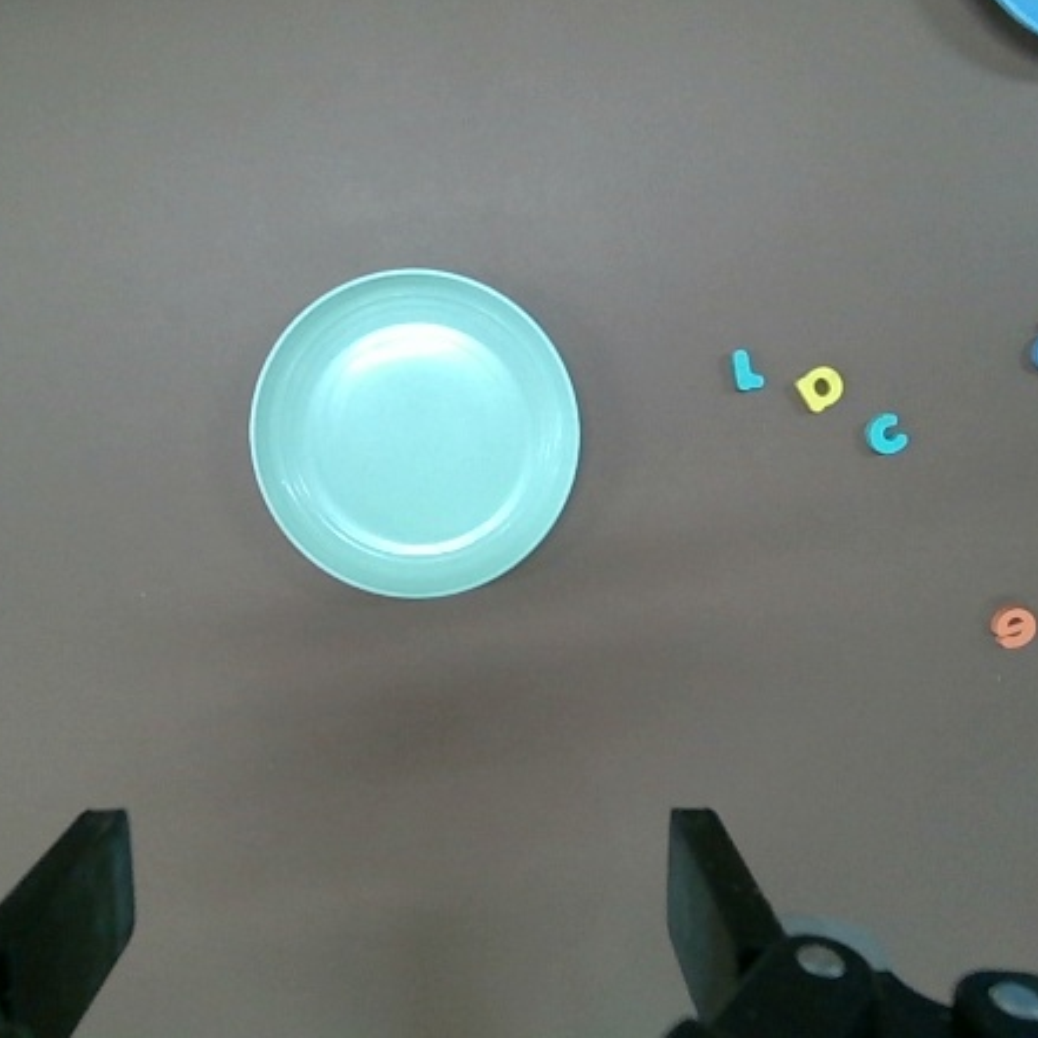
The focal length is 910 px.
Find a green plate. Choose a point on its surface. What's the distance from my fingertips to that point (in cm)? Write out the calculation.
Where the fingertips would meet: at (403, 828), depth ≈ 16.4 cm
Green plate: at (414, 416), depth ≈ 56.2 cm
Ahead = object depth − fingertip depth = 56.2 − 16.4 = 39.8 cm
Right of the fingertips ≈ -1.8 cm
Down from the fingertips ≈ -10.4 cm
Distance = √(ahead² + right² + down²) = √(39.8² + (-1.8)² + (-10.4)²) = 41.2 cm
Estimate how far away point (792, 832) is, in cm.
60.5
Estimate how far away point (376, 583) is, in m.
0.558
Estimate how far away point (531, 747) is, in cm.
59.6
